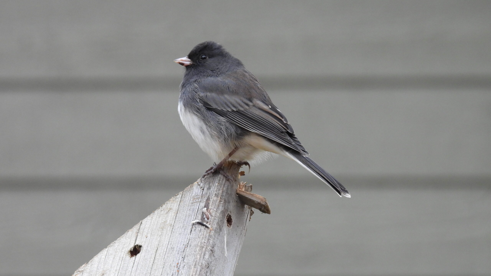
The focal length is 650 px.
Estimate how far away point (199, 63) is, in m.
0.48
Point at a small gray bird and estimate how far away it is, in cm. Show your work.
Location: (236, 113)
Opposite edges: (174, 60), (349, 196)
Apparent size = sqrt((349 - 174)^2 + (196 - 60)^2) = 222 px
Physical size ≈ 15.2 cm
Depth = focal length * physical size / apparent size = 650 * 15.2 / 222 = 44.5 cm
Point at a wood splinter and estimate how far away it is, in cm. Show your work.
Location: (252, 198)
Opposite edges: (238, 186), (270, 213)
Apparent size = sqrt((270 - 238)^2 + (213 - 186)^2) = 42 px
Physical size ≈ 2.2 cm
Depth = focal length * physical size / apparent size = 650 * 2.2 / 42 = 34.0 cm
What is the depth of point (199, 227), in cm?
32.0
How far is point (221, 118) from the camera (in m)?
0.44
